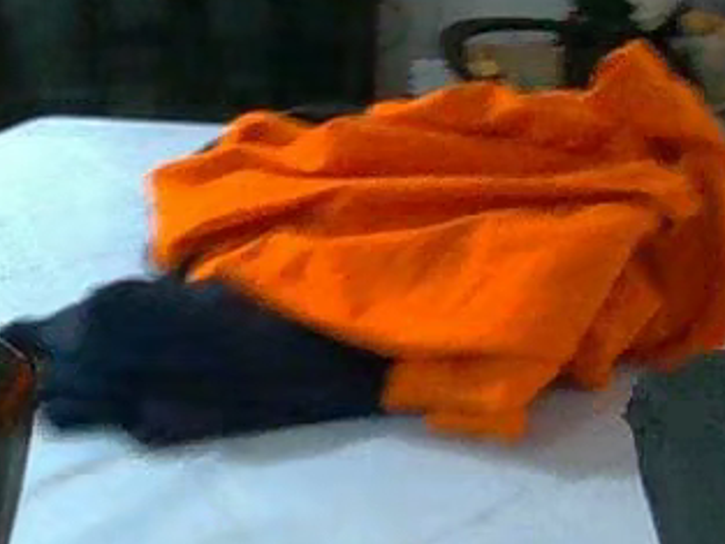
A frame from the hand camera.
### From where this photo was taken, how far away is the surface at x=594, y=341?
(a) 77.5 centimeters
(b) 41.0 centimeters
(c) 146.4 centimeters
b

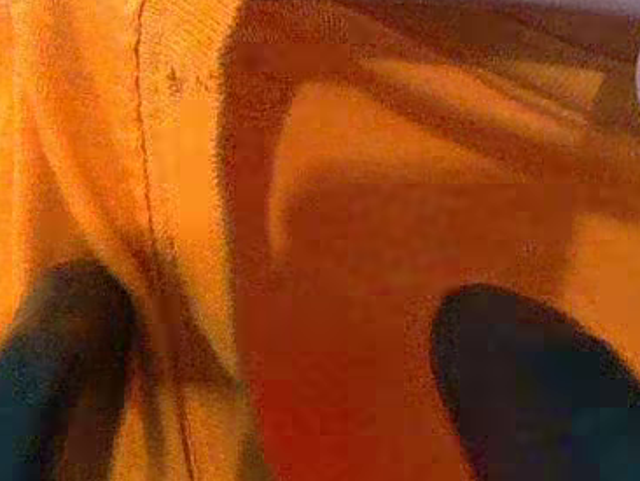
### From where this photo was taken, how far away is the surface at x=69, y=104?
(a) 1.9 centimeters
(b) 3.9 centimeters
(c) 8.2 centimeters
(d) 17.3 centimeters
c

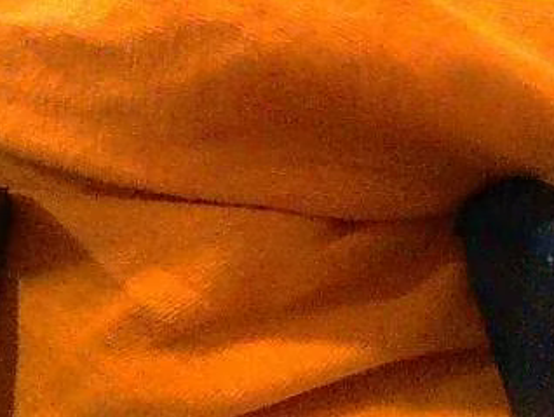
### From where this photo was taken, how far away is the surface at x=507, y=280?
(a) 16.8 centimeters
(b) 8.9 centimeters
b

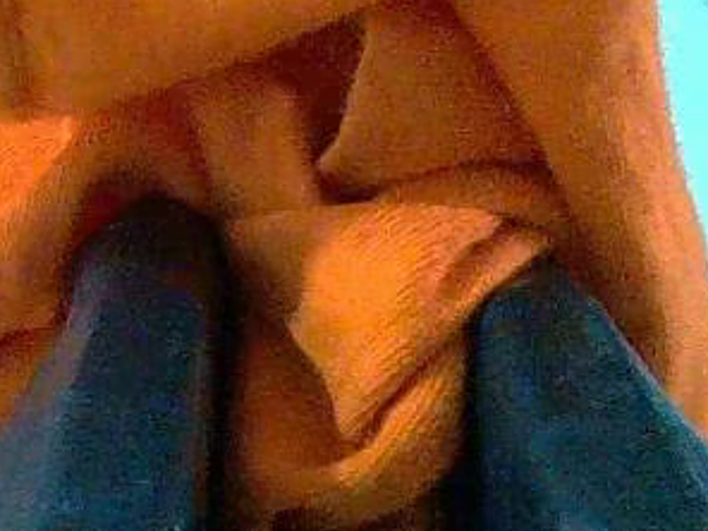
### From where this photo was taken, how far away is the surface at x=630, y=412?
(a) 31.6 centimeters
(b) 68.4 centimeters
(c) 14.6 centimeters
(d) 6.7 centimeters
d

